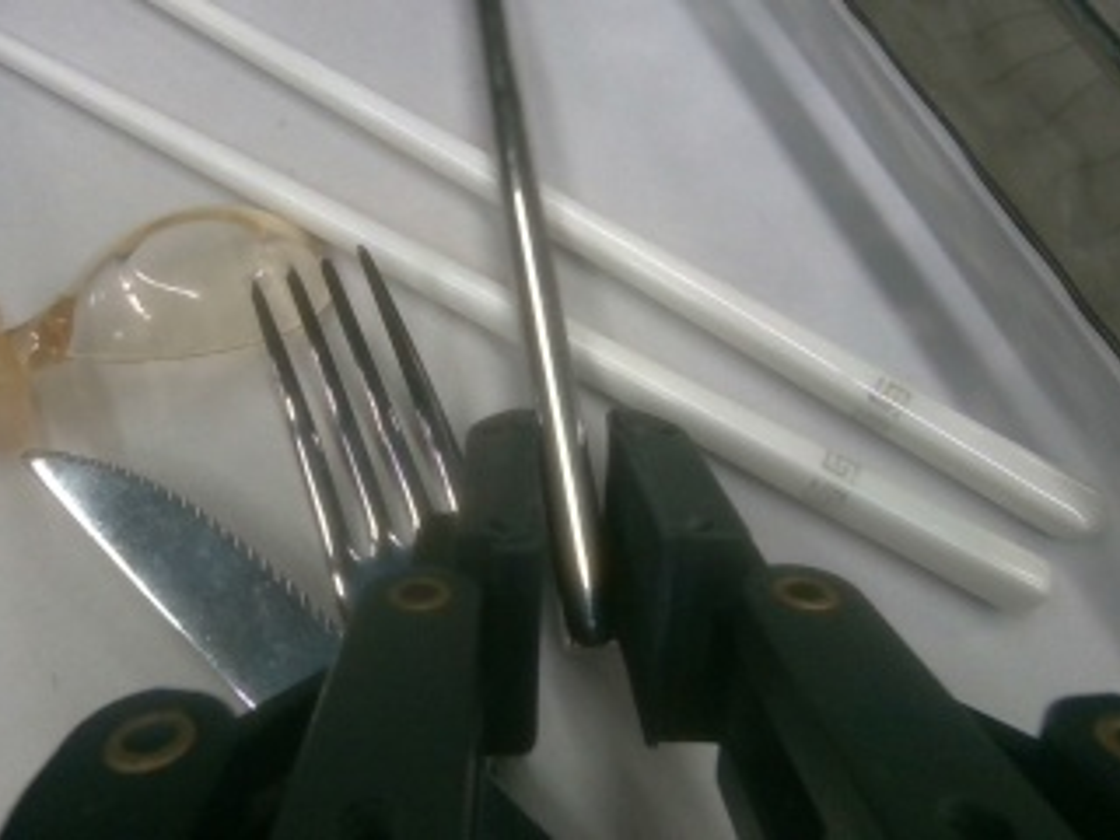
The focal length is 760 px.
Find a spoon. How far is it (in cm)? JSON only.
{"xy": [155, 306], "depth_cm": 12.2}
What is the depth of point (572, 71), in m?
0.137
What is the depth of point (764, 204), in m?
0.127
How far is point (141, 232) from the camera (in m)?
0.118
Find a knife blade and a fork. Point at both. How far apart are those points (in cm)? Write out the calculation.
Knife blade: at (250, 621), depth ≈ 10.4 cm
Fork: at (365, 554), depth ≈ 11.3 cm
Gap in the image plane ≈ 1.6 cm
Depth gap = 11.3 - 10.4 = 0.9 cm
Total distance = sqrt(gap in the image plane^2 + depth gap^2) = sqrt(1.6^2 + 0.9^2) = 1.8 cm
